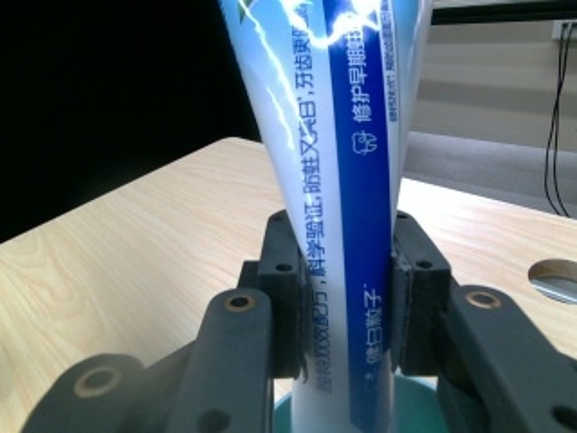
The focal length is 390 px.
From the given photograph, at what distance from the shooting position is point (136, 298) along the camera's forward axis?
0.370 metres

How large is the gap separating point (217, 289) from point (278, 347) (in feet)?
0.942

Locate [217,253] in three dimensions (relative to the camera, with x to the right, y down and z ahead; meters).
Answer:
(-0.073, 0.038, 0.406)

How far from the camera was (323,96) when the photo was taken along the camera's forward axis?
0.075 m

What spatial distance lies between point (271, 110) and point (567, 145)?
4.833 feet

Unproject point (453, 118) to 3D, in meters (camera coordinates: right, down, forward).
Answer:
(0.622, -0.371, 1.451)

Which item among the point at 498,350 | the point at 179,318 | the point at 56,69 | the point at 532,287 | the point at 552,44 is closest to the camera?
the point at 498,350

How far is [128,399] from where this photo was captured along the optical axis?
2.14 inches

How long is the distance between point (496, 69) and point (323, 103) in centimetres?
142.9

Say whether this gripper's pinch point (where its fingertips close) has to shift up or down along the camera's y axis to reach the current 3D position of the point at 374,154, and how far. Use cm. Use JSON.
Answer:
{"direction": "up", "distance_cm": 1.9}

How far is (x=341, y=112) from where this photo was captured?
0.075 meters

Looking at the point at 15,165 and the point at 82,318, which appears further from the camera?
the point at 15,165

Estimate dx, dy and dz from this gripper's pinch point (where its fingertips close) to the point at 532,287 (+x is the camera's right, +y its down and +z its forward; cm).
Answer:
(17.1, 4.7, 17.5)

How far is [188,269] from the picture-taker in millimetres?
392

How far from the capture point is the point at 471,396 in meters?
0.063

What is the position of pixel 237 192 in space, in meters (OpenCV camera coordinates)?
(-0.067, -0.032, 0.516)

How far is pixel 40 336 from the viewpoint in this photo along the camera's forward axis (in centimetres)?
35.2

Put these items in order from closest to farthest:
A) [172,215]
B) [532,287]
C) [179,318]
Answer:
[532,287]
[179,318]
[172,215]

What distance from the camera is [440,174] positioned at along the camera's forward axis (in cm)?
166.7

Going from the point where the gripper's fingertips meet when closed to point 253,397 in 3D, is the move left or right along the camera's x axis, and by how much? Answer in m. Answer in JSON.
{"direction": "left", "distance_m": 0.017}

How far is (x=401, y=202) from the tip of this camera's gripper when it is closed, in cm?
32.6

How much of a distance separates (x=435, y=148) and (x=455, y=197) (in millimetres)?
1323

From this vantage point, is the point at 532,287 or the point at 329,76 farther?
the point at 532,287

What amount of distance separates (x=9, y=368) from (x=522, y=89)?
1.433 m

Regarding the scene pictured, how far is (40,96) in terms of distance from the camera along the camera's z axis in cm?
77.9

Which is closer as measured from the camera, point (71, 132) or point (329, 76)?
point (329, 76)

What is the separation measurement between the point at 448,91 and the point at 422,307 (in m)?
1.521
